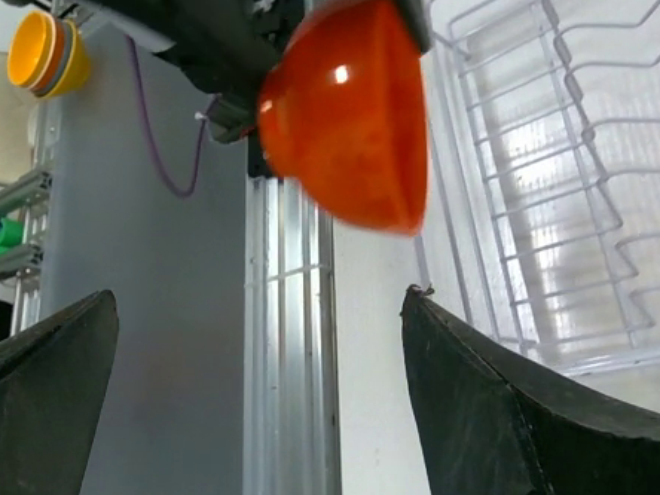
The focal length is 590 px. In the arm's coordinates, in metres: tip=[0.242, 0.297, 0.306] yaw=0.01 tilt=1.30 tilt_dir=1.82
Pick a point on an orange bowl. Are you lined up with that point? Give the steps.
Orange bowl: pixel (344, 95)
Going straight down, the gripper lands at: (580, 381)
Gap right in the image ≈ 0.001 m
Gap up in the image ≈ 0.081 m
Image right, in the arm's axes = (cos(yaw), sin(yaw)) = (cos(0.01), sin(0.01)) = (1.000, 0.010)
Image up, in the arm's axes = (-sin(yaw), cos(yaw)) = (-0.010, 1.000)
Move = gap right × image right + gap up × image up = 0.001 × (1.000, 0.010) + 0.081 × (-0.010, 1.000) = (0.000, 0.081) m
Target = tip + move = (0.242, 0.297) + (0.000, 0.081) = (0.242, 0.378) m
Length of the move = √(0.000² + 0.081²) = 0.081 m
Lined up (within 0.02 m)? 0.081 ≥ 0.02, so no
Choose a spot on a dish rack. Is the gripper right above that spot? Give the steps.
Dish rack: pixel (584, 64)
Going straight down, the gripper lands at: (580, 381)
Gap right in the image ≈ 0.037 m
Gap up in the image ≈ 0.210 m
Image right, in the arm's axes = (cos(yaw), sin(yaw)) = (cos(0.01), sin(0.01)) = (1.000, 0.010)
Image up, in the arm's axes = (-sin(yaw), cos(yaw)) = (-0.010, 1.000)
Move = gap right × image right + gap up × image up = 0.037 × (1.000, 0.010) + 0.210 × (-0.010, 1.000) = (0.035, 0.210) m
Target = tip + move = (0.242, 0.297) + (0.035, 0.210) = (0.277, 0.507) m
Length of the move = √(0.035² + 0.210²) = 0.213 m
Lined up (within 0.02 m)? 0.213 ≥ 0.02, so no
